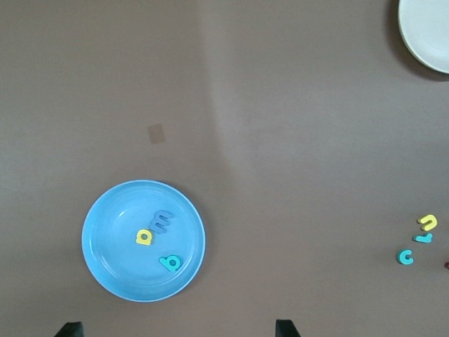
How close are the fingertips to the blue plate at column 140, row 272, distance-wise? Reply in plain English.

The distance separating the blue plate from the fingertips is 15.5 inches.

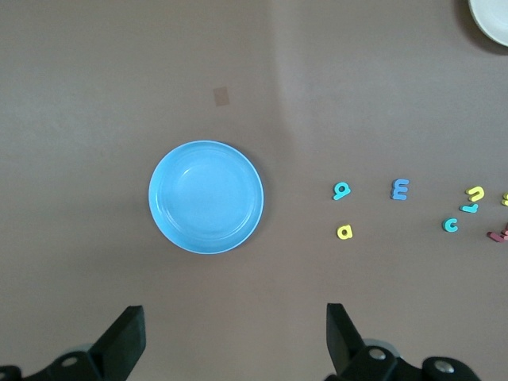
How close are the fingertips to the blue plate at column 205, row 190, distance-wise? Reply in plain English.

The distance separating the blue plate from the fingertips is 15.6 inches.

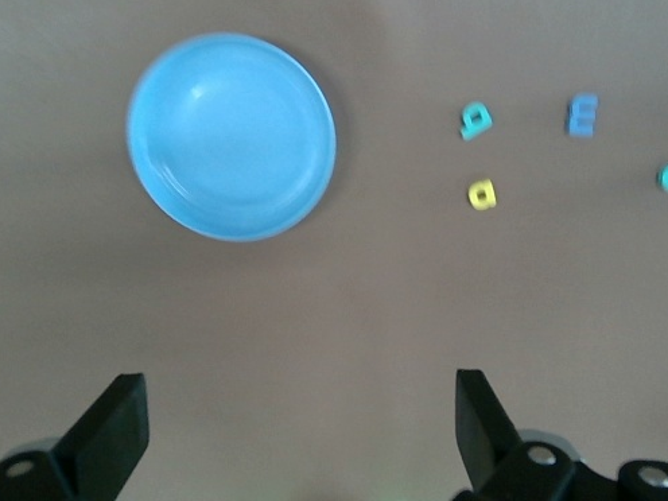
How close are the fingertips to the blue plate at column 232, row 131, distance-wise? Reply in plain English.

The distance separating the blue plate from the fingertips is 15.0 inches.

